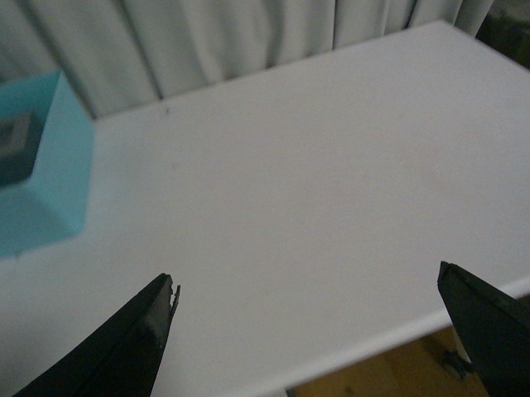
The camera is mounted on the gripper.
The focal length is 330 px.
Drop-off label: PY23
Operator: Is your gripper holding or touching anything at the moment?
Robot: No, the gripper is open with nothing between its fingers.
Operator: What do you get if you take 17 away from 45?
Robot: Taking 17 away from 45 leaves 28.
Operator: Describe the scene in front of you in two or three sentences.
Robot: A mostly bare white tabletop fills the view, with a light blue open box holding something dark at the left edge. Pale curtains hang behind the table, and a bit of brown floor shows at the lower right. Two dark gripper fingers reach in from the bottom corners.
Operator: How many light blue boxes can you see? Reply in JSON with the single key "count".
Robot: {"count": 1}
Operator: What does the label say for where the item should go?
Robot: It says PY23.
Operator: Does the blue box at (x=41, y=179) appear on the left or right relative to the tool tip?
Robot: left
